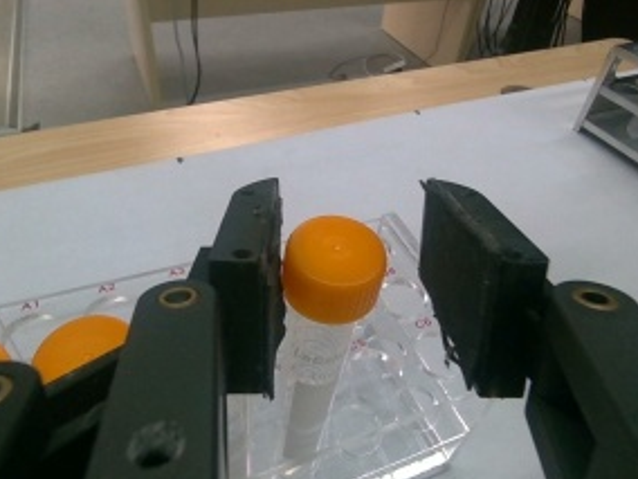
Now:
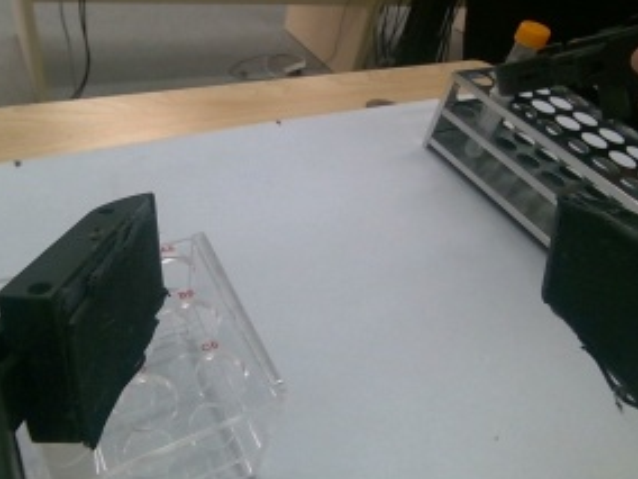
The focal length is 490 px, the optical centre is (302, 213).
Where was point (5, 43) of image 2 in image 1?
[124, 64]
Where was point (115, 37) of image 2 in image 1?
[220, 50]
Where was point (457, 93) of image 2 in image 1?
[616, 69]
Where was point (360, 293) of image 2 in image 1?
hidden
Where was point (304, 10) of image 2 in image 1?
[402, 8]
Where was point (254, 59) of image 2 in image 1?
[353, 61]
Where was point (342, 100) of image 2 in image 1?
[475, 87]
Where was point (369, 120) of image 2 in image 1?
[510, 106]
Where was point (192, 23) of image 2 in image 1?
[290, 31]
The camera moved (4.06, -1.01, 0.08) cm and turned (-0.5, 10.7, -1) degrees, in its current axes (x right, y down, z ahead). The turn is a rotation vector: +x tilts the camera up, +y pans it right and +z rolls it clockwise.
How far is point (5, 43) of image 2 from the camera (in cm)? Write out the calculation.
Match in image 1: (124, 64)
Lens distortion: small
Without the rotation = (124, 64) rotated by (0.5, -10.7, 1) degrees = (14, 41)
Disparity in x = 14 − 5 = 9 px, too small to triangulate
Depth ≈ 178.5 cm
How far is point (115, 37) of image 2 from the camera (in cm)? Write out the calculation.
Match in image 1: (220, 50)
Lens distortion: small
Without the rotation = (220, 50) rotated by (0.5, -10.7, 1) degrees = (124, 35)
Disparity in x = 124 − 115 = 9 px, too small to triangulate
Depth ≈ 199.4 cm
